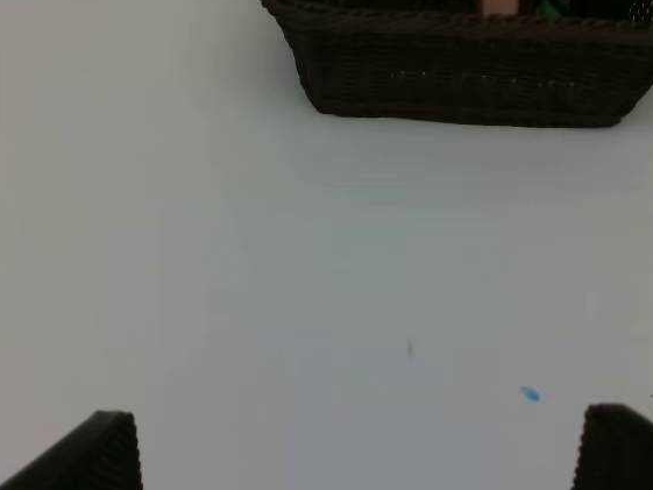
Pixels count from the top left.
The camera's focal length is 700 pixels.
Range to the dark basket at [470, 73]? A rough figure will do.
roughly 48 cm
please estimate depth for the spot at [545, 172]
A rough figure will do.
roughly 50 cm
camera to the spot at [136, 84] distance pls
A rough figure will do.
roughly 55 cm
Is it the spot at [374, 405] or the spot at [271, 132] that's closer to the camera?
the spot at [374, 405]
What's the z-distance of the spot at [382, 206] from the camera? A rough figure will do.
roughly 48 cm
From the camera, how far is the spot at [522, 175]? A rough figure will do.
roughly 50 cm
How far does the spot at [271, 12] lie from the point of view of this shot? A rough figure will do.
roughly 45 cm
